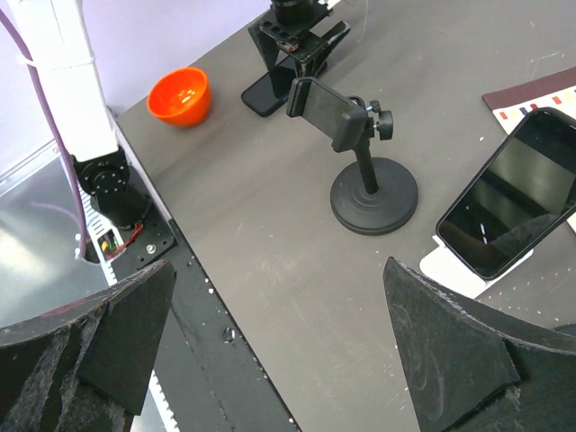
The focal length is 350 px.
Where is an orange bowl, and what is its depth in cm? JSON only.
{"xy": [178, 99], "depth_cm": 62.8}
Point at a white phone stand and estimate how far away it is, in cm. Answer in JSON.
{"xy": [441, 265], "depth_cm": 39.9}
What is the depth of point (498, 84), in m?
0.497
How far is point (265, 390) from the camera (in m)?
0.394
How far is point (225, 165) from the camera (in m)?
0.563
